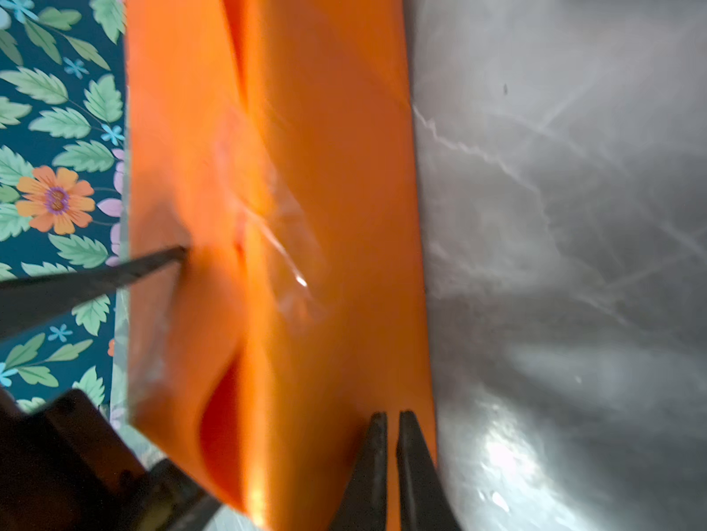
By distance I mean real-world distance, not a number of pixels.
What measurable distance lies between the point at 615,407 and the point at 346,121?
117 millimetres

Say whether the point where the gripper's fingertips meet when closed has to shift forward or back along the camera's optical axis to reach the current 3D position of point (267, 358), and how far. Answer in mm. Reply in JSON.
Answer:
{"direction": "back", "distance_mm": 20}

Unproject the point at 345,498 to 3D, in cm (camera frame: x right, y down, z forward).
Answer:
(-0.1, 4.8, 6.8)

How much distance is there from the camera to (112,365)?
2.130ft

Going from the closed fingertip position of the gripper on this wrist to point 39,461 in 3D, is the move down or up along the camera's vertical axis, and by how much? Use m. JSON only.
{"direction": "down", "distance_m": 0.023}

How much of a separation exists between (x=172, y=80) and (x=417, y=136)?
9.7 centimetres

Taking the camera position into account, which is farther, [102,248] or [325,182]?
[102,248]

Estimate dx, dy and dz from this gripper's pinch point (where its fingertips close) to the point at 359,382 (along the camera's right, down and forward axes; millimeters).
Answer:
(-9, -15, -6)

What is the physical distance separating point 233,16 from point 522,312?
12.4cm

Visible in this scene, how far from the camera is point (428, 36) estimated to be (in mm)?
126

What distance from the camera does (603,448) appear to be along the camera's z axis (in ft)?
0.27

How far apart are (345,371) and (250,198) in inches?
1.99

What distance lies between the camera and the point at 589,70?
0.08 meters

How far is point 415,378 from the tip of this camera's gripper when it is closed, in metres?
0.02

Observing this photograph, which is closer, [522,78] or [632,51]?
[632,51]

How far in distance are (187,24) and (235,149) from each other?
56 mm

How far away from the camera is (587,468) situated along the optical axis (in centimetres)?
8.5

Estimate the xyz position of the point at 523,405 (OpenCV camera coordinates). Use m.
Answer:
(0.060, 0.046, 0.098)

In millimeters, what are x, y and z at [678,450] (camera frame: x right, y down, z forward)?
(88, 47, 70)

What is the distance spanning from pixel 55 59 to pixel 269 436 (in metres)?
0.77

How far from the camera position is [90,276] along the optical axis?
0.361ft

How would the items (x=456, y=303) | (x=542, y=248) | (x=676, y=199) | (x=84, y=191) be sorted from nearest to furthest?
(x=676, y=199), (x=542, y=248), (x=456, y=303), (x=84, y=191)

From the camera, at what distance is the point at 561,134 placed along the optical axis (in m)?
0.09

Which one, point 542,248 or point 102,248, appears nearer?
point 542,248

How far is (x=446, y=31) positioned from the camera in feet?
0.40

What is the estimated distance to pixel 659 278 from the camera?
0.07m

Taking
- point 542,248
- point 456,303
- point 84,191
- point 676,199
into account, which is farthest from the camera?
point 84,191
